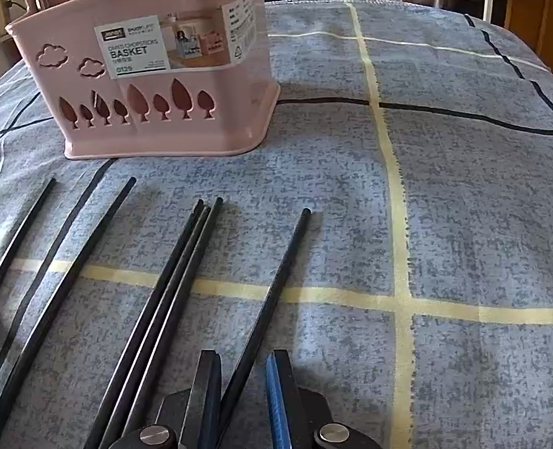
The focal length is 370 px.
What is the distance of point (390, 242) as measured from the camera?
156 mm

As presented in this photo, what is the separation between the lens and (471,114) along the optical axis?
0.753 feet

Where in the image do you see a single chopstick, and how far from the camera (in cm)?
(275,288), 14.5 cm

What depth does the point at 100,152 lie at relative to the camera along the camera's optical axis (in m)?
0.23

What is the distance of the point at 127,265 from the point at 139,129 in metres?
0.10

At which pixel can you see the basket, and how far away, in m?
(148, 69), 0.182 m

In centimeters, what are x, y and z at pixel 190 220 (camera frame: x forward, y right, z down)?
(17.3, -4.0, -0.2)

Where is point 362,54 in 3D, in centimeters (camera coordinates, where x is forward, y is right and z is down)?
(30.7, 7.9, -15.5)

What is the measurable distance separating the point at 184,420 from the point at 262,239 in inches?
3.74

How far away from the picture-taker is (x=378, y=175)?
7.28 inches

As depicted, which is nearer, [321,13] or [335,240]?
[335,240]

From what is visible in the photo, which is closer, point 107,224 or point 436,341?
point 436,341

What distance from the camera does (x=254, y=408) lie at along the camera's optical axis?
11.2 cm

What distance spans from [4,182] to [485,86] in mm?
381

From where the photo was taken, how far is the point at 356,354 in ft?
0.40

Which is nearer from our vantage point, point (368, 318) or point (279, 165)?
point (368, 318)

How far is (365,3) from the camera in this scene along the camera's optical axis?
1.405 ft

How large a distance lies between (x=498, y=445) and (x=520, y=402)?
1.9 cm

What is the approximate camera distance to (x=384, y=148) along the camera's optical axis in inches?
7.96
